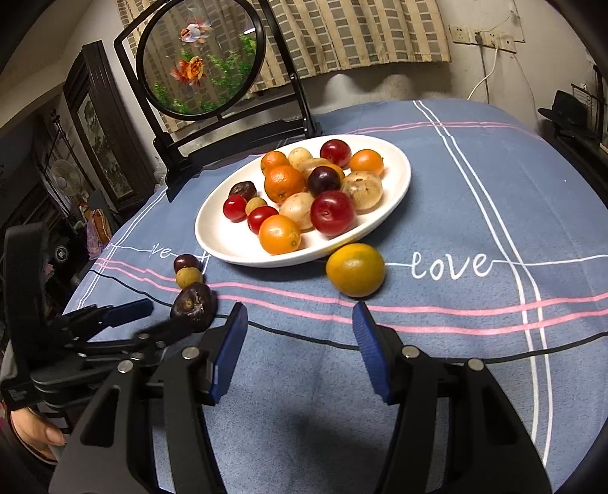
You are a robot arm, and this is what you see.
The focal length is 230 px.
(1) Depth reading at the spot at pixel x=366, y=179 in millimetres? Tell me briefly.
Solution: Depth: 204 mm.
(2) Based on this photo, what's the distance between the spot at pixel x=326, y=311 and the spot at pixel x=182, y=301 in millimetres? Tell me briefly.
Solution: Roughly 131 mm in a straight line.
(3) how far between the spot at pixel x=337, y=224 and the spot at pixel x=366, y=179
Give it in millimetres. Tell me briefly.
Solution: I'd say 56 mm.
